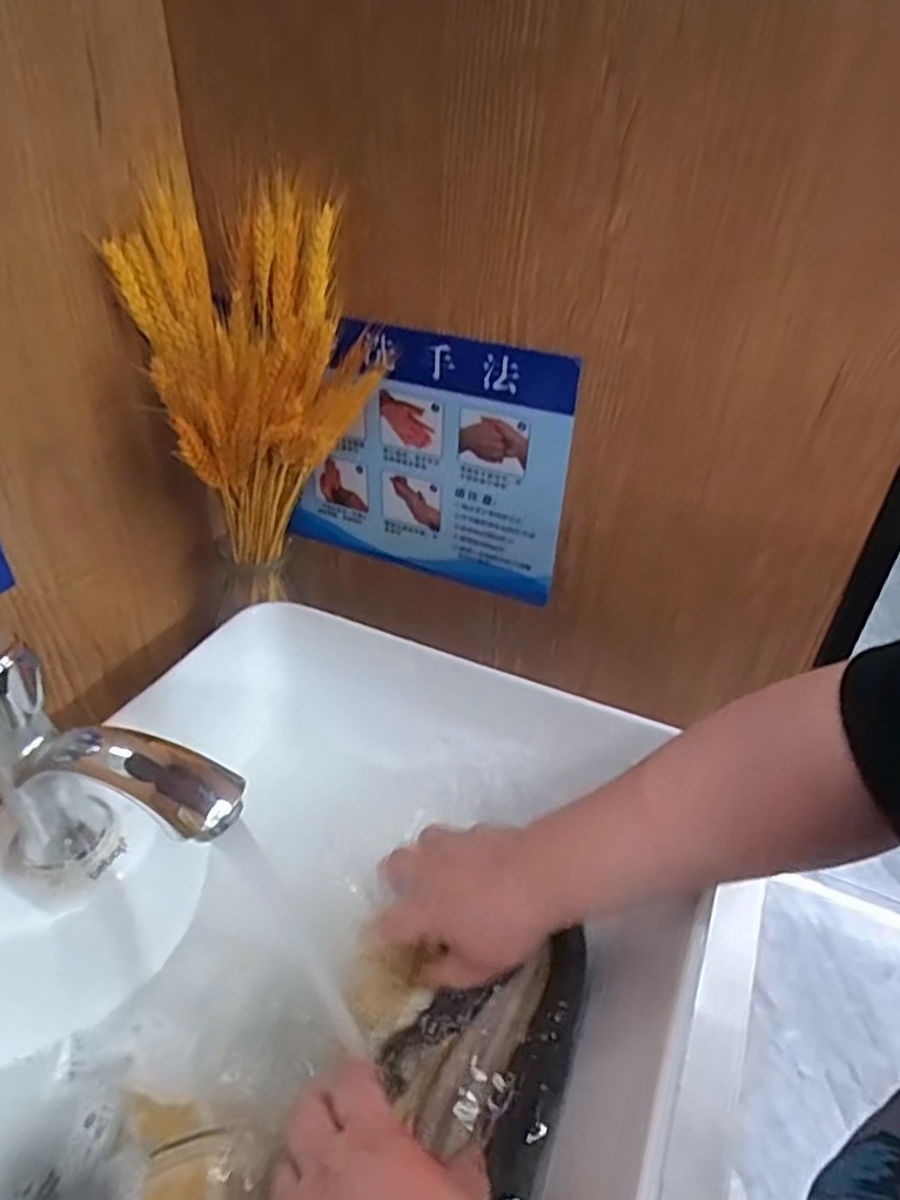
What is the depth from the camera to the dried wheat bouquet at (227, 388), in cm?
50.4
